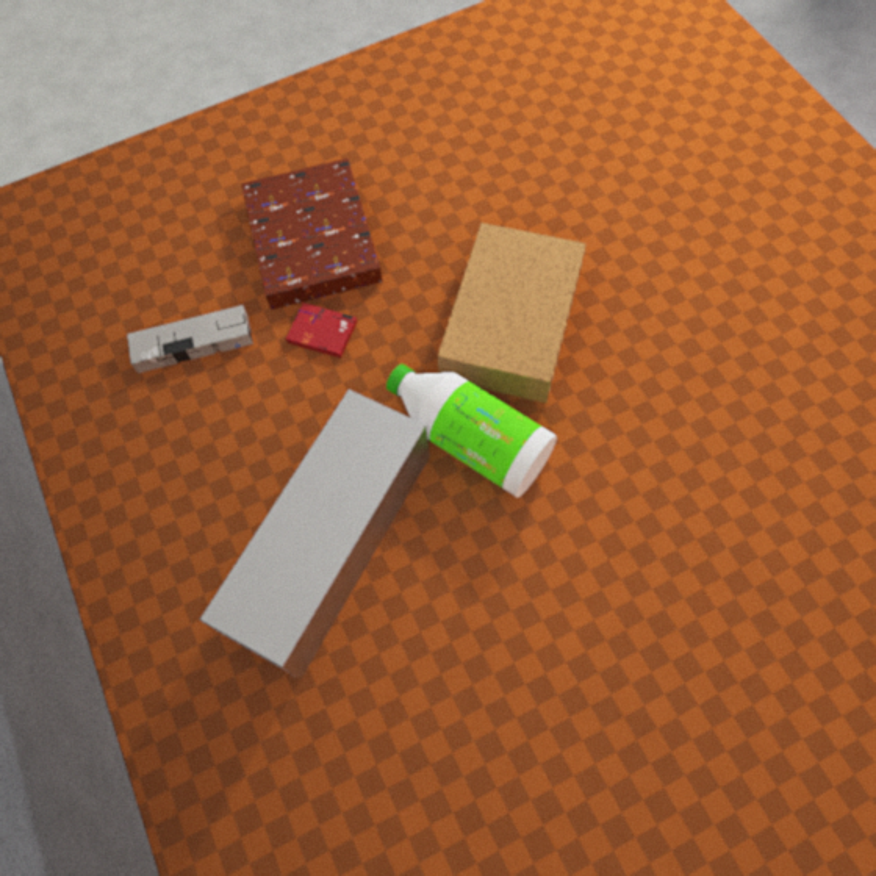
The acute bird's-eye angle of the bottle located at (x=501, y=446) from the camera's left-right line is 36°.
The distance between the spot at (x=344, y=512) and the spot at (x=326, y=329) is 24.0 cm.
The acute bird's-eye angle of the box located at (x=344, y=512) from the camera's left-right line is 62°.
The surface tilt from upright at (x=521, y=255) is 90°.
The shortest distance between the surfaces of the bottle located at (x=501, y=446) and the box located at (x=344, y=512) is 0.5 cm.
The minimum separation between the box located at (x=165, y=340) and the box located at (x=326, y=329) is 3.7 cm.
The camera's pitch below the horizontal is 66°.
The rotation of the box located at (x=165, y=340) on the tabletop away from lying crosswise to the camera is 15°.
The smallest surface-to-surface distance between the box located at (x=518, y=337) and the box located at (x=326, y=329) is 10.4 cm.
